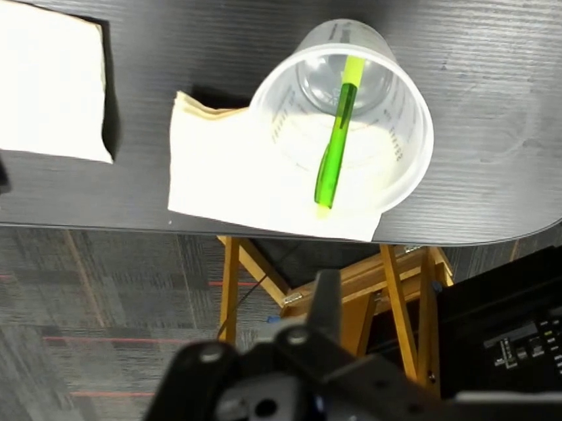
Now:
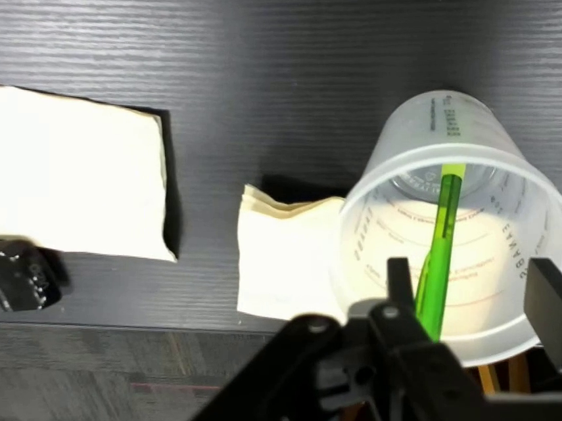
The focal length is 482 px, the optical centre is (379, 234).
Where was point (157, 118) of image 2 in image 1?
[98, 27]
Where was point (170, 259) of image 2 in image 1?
[107, 160]
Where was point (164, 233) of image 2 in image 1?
[103, 134]
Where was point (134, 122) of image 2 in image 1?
[76, 29]
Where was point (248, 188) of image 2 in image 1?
[180, 94]
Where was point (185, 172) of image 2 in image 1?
[122, 79]
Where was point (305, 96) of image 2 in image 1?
[232, 17]
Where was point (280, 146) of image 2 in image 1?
[209, 60]
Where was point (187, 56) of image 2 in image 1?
out of view
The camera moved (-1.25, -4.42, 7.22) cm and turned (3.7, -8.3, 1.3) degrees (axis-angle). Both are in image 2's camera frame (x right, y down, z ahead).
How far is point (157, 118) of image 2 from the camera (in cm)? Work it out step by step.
Match in image 1: (98, 27)
Lens distortion: small
Corrected for the turn = (98, 27) rotated by (-3.7, 8.3, -1.3) degrees = (186, 81)
Shift in y = 81 − 118 = -37 px
Pixels from centre = 81 − 234 = -153 px
Depth = (focal length × move down − pixels from centre × move ahead) ÷ shift = (482 × (-4.42) − (-153) × 7.22) ÷ (-37) = (-2130.44 − (-1104.66)) ÷ (-37) = -1025.78 ÷ (-37) = 27.7 cm
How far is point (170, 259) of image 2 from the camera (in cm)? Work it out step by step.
Match in image 1: (107, 160)
Lens distortion: small
Corrected for the turn = (107, 160) rotated by (-3.7, 8.3, -1.3) degrees = (193, 200)
Shift in y = 200 − 259 = -59 px
Pixels from centre = 200 − 234 = -34 px
Depth = (focal length × move down − pixels from centre × move ahead) ÷ shift = (482 × (-4.42) − (-34) × 7.22) ÷ (-59) = (-2130.44 − (-245.48)) ÷ (-59) = -1884.96 ÷ (-59) = 31.9 cm
